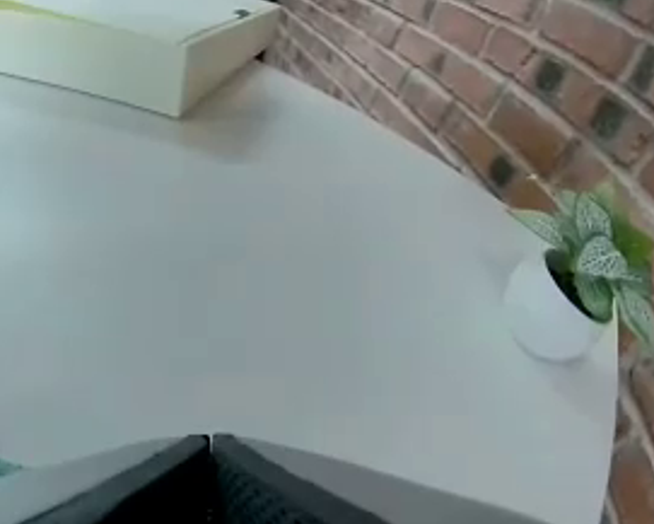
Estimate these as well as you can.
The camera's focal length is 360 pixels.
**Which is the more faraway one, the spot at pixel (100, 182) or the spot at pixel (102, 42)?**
spot at pixel (102, 42)

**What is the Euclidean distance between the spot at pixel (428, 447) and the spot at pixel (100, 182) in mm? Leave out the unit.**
214

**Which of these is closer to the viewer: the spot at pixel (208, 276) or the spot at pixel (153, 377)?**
spot at pixel (153, 377)

